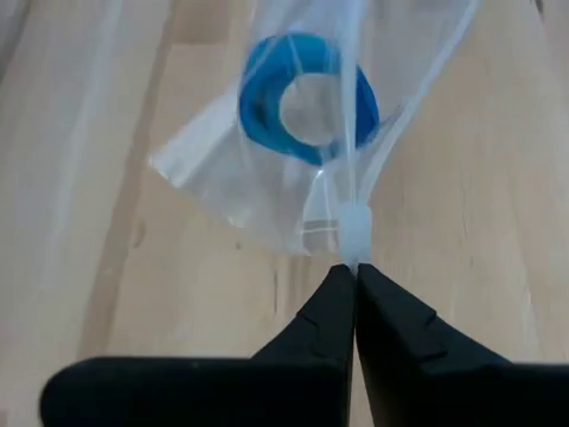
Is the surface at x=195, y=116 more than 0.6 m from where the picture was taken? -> no
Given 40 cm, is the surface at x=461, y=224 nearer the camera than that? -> yes
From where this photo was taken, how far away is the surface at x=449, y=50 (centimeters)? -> 25.3 cm
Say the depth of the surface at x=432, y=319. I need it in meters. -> 0.068 m
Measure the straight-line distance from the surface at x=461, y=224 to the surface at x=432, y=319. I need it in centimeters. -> 15.8 cm
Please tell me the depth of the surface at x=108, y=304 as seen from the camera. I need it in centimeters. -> 21.2 cm
